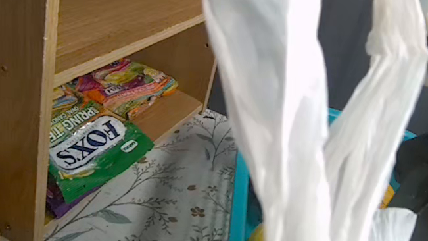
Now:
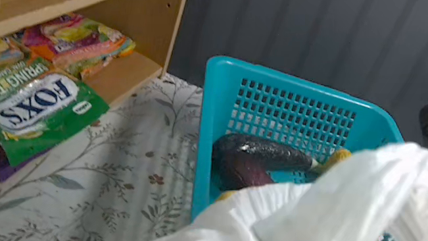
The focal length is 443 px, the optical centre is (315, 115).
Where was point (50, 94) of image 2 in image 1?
[100, 135]
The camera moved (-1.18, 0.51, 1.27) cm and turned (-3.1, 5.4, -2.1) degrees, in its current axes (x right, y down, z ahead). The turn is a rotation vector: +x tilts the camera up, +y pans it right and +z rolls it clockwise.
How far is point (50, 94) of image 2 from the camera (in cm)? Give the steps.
Match in image 1: (100, 135)
Lens distortion: small
Without the rotation = (100, 135) rotated by (3.1, -5.4, 2.1) degrees = (46, 102)
Parallax in y = 102 − 94 = 8 px, too small to triangulate
Depth ≈ 44.1 cm
